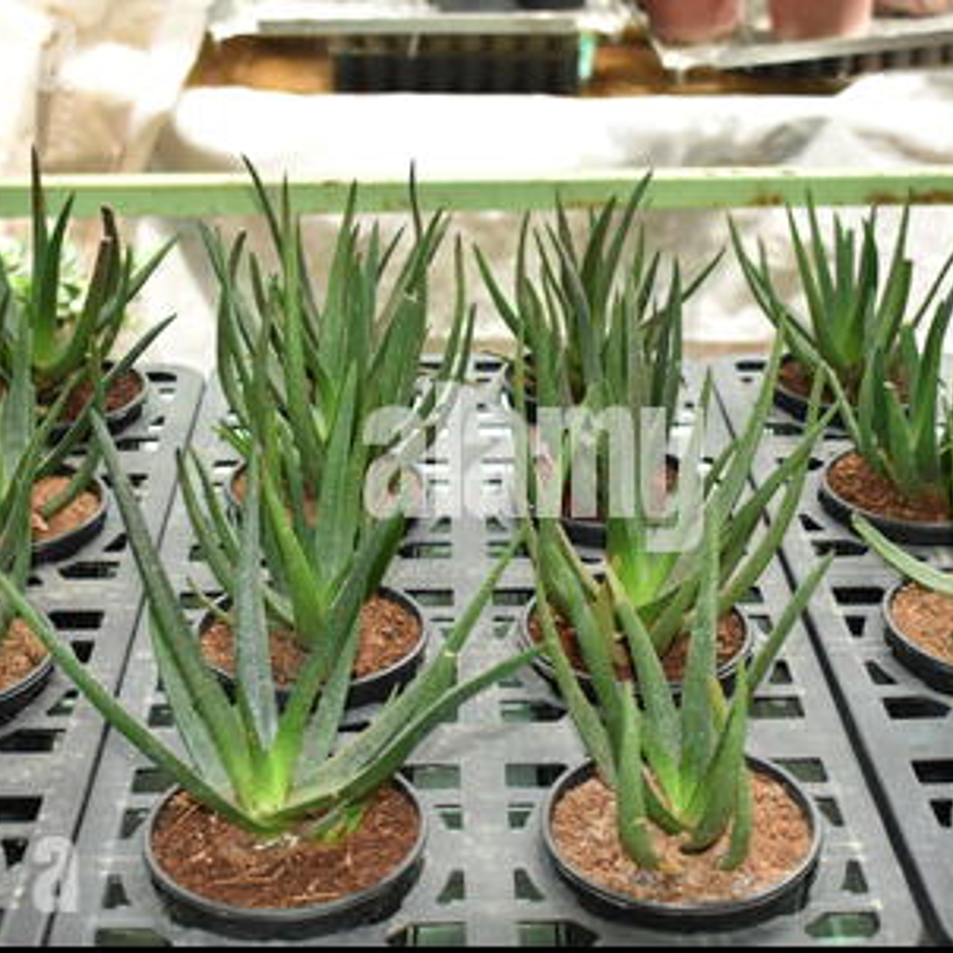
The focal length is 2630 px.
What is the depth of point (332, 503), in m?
1.296
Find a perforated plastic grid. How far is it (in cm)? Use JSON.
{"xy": [506, 771], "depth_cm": 124.5}
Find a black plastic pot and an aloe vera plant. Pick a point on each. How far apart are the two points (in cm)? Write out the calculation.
Black plastic pot: at (291, 919), depth: about 112.2 cm
Aloe vera plant: at (254, 727), depth: about 114.6 cm
Offset across the image: about 8.2 cm
Depth offset = 114.6 - 112.2 = 2.4 cm
Straight-line distance = sqrt(offset across the image^2 + depth offset^2) = sqrt(8.2^2 + 2.4^2) = 8.5 cm
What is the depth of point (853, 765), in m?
1.233
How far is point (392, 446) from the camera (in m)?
1.466
